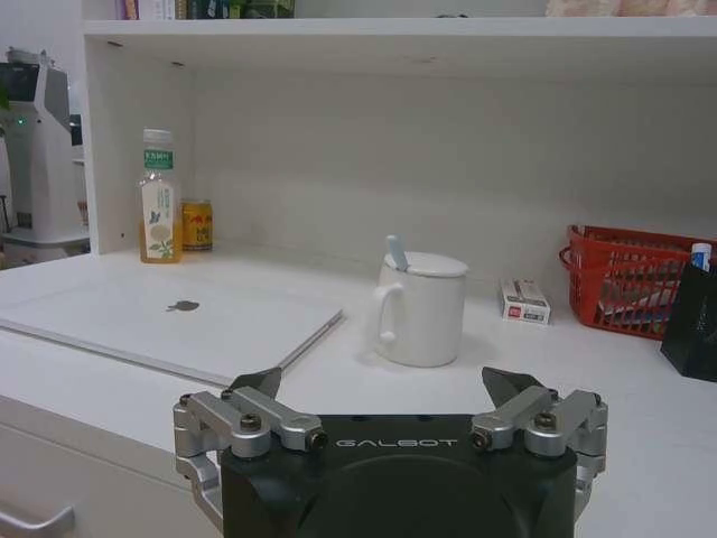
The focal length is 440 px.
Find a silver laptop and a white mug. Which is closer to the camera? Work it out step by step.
Silver laptop: at (169, 319), depth ≈ 45.0 cm
White mug: at (420, 308), depth ≈ 40.8 cm
Comparison: 40.8 < 45.0
Closer: white mug
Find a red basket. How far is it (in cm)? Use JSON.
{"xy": [627, 291], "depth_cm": 54.0}
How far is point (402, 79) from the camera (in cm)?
73.2
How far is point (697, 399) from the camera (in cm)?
40.7
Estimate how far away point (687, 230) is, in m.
0.653
